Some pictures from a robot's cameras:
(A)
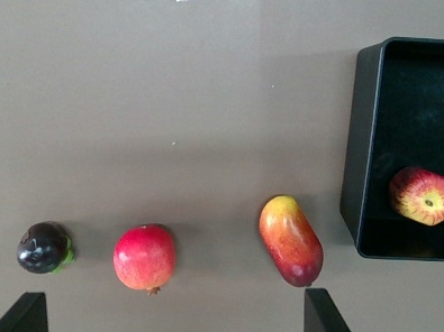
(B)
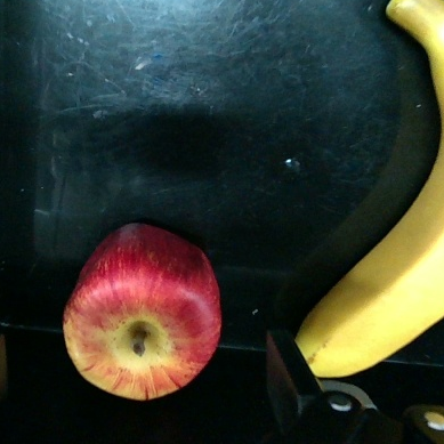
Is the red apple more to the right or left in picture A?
right
